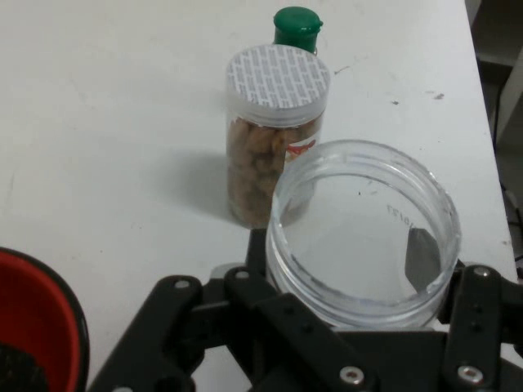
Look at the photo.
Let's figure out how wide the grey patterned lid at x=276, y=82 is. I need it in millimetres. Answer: 61 mm
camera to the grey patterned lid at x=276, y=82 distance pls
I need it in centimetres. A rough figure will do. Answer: 30 cm
